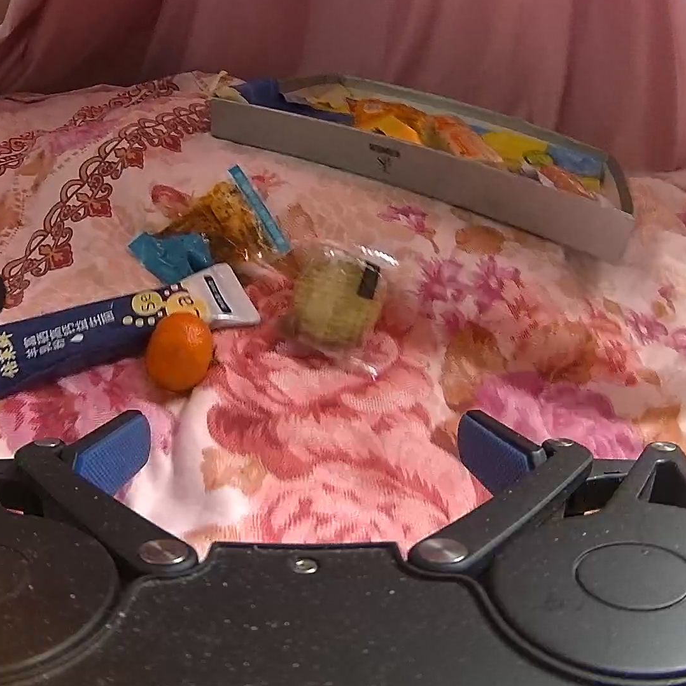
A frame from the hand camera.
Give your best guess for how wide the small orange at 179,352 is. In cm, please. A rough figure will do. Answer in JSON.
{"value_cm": 3}
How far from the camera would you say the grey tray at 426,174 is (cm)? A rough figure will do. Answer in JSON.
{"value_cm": 32}
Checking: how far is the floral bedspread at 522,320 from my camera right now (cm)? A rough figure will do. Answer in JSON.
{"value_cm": 26}
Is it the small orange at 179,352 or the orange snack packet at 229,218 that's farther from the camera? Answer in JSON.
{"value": "orange snack packet"}
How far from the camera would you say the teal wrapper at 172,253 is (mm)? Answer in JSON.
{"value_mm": 290}
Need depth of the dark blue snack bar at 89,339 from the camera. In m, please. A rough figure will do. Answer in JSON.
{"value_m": 0.22}
